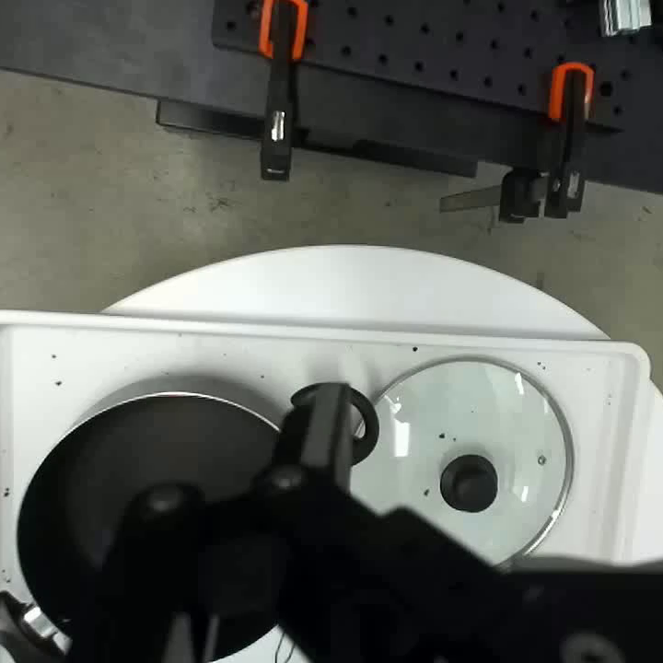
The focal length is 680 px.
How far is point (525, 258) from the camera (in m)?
1.606
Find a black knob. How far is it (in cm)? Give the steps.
Pixel: (467, 477)
Opposite edges: (440, 483), (497, 483)
Size in the image = 497 − 440 = 57 px
Physical size ≈ 5.8 cm
Distance from the camera = focal length × physical size / size in the image = 680 × 5.8 / 57 = 69.2 cm
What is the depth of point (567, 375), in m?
0.712
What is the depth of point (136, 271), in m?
1.421
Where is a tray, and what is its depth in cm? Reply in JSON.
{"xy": [50, 360], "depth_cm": 64.0}
